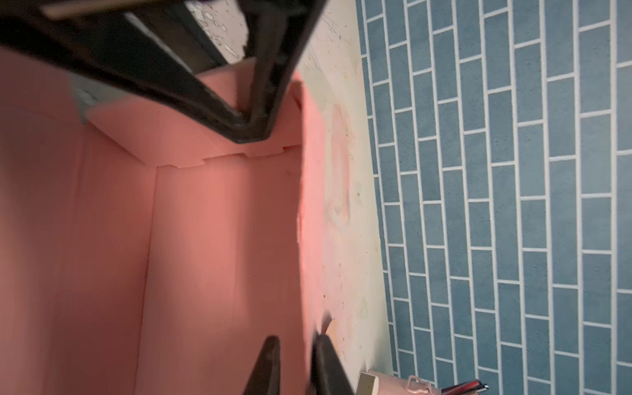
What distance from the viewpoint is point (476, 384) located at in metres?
0.441

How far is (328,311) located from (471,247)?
38.2 cm

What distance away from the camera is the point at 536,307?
1.871 feet

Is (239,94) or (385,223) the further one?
(385,223)

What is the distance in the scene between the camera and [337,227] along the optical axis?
0.415m

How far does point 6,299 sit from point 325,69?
1.319 feet

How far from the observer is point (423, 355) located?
684mm

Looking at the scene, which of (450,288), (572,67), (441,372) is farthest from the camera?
(441,372)

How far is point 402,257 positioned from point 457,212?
0.498 ft

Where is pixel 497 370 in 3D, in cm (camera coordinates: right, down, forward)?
(37.9, 34.2, 62.2)

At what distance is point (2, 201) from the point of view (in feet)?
0.309

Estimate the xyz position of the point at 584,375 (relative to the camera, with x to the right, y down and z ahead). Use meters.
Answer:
(0.497, 0.309, 0.559)

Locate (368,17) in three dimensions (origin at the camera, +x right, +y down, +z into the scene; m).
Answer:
(0.112, -0.366, 0.603)

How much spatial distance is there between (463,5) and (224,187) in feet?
1.976

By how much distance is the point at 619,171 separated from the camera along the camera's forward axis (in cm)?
48.9

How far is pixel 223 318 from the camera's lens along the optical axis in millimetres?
138

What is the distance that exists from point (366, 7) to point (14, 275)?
2.260ft

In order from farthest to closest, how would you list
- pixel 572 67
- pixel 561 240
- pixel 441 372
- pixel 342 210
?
pixel 441 372 → pixel 561 240 → pixel 572 67 → pixel 342 210

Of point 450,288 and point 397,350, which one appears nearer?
point 450,288

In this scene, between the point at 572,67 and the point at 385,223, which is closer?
the point at 572,67

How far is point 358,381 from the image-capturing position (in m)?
0.456

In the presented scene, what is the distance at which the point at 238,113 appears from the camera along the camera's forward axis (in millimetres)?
94

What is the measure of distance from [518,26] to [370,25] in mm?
263
